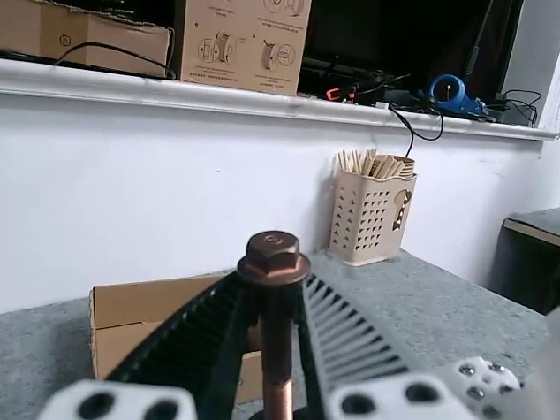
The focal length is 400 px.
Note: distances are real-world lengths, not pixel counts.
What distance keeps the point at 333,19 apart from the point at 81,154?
45.8 cm

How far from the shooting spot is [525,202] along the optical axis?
38.67 inches

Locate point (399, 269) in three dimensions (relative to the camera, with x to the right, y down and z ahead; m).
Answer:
(0.204, 0.101, 0.679)

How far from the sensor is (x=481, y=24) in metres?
0.779

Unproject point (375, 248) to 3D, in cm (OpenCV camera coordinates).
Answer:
(16.1, 6.4, 67.0)

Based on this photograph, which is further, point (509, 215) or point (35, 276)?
point (509, 215)

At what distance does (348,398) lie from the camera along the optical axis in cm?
7.4

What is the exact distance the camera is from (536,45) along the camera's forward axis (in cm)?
85.2

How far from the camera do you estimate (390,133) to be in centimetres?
70.9

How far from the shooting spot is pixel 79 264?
46.9cm

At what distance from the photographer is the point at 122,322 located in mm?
434

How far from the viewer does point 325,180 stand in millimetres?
652

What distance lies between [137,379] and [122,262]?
45.1 centimetres

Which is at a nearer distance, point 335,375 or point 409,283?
point 335,375

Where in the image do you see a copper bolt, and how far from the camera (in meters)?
[274, 334], 0.122 meters

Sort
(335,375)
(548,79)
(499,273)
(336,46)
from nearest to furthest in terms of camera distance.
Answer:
1. (335,375)
2. (336,46)
3. (548,79)
4. (499,273)

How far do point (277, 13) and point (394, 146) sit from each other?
1.152ft

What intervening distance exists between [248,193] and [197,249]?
10.8cm
